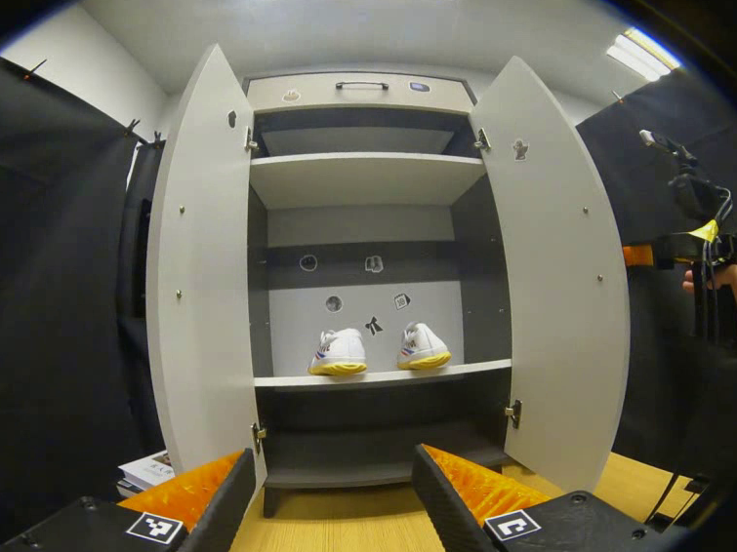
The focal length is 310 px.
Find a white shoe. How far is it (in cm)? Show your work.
Position in the image: (340, 353)
Edge pixels: (315, 352), (364, 352)
Size in the image = 364 − 315 = 49 px
Real size ≈ 7.9 cm
Distance = focal length × real size ÷ size in the image = 310 × 7.9 ÷ 49 = 50.0 cm
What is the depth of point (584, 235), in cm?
29.9
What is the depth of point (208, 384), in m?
0.35
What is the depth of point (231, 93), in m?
0.38
